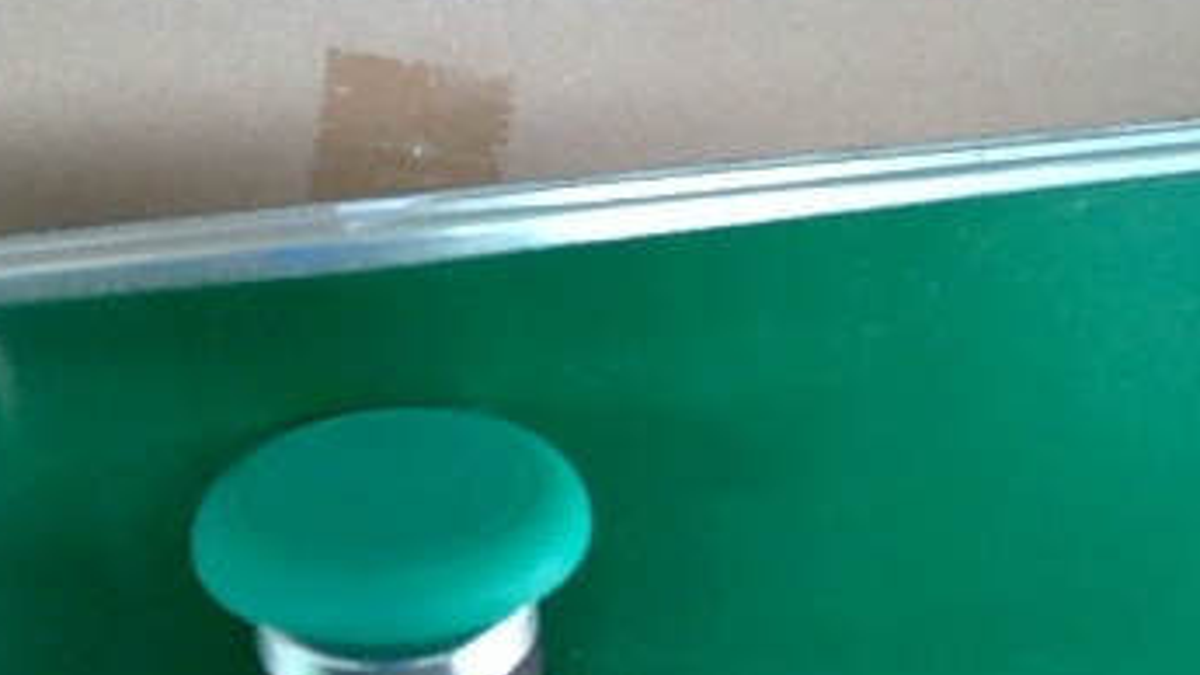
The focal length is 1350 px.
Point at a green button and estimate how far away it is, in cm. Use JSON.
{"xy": [394, 530], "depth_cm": 13.2}
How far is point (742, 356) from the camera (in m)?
0.154
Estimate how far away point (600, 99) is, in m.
0.212
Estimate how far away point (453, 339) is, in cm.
14.9
